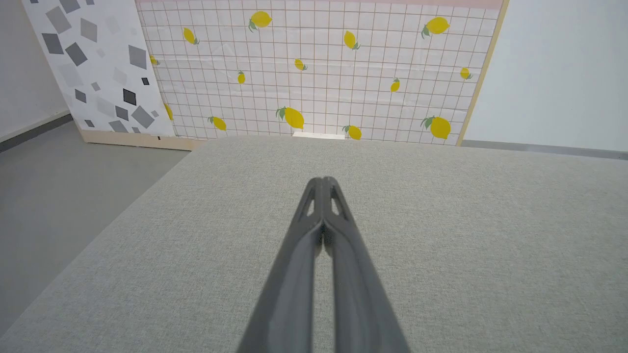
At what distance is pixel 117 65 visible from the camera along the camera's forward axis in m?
0.986

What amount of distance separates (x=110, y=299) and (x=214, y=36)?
2.990 feet

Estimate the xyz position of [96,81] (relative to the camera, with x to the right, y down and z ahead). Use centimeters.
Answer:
(-98.6, -39.3, 104.5)

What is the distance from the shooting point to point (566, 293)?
20.6 centimetres

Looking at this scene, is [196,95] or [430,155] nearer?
[430,155]

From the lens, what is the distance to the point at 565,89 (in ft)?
3.138

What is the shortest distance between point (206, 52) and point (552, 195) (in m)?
1.064

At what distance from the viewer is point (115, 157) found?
117.5 cm

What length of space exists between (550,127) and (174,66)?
1.674m

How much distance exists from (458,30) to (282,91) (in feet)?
2.124

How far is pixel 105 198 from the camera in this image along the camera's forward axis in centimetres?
93.8

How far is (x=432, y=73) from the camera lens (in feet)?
2.783

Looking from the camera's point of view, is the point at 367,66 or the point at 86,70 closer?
the point at 367,66

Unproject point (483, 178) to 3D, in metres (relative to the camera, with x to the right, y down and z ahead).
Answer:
(0.261, 0.017, 0.360)

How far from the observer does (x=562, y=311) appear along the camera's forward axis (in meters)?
0.195

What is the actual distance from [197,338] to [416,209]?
0.866 ft

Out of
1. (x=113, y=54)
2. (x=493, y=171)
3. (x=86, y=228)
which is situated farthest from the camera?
(x=113, y=54)

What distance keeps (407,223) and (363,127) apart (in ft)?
2.473

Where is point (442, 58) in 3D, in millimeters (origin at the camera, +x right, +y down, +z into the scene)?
(451, -382, 817)

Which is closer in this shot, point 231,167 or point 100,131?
point 231,167

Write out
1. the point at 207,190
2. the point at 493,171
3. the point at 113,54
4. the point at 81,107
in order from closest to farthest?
the point at 207,190
the point at 493,171
the point at 113,54
the point at 81,107

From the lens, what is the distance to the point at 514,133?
108.9 centimetres

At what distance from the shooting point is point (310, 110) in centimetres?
98.2
